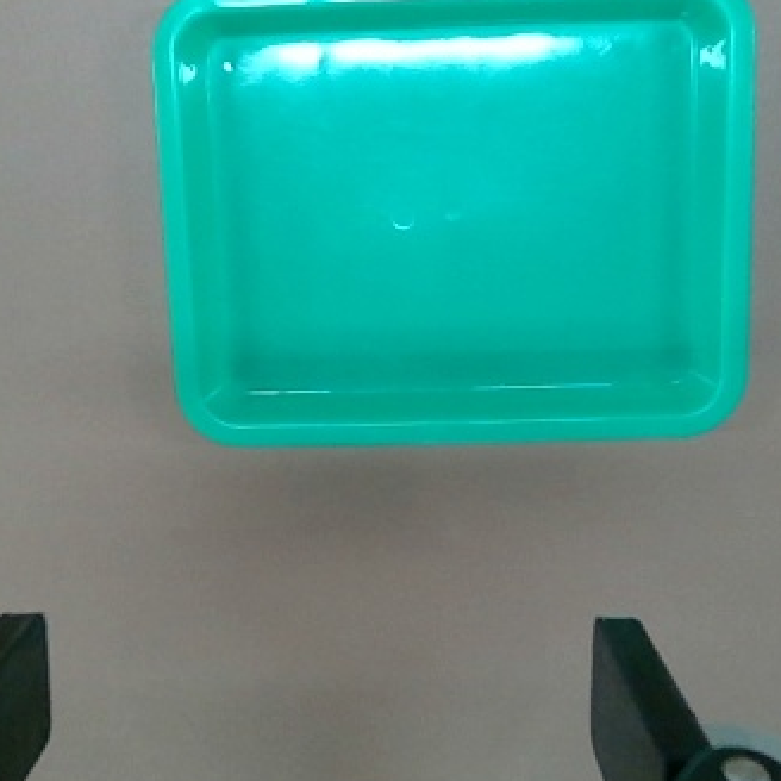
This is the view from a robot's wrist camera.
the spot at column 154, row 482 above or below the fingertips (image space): above
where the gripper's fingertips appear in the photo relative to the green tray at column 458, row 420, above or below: below
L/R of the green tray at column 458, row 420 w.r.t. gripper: right
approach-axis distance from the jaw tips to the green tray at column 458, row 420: 37 cm
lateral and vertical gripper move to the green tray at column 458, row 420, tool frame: 5 cm to the right, 5 cm down
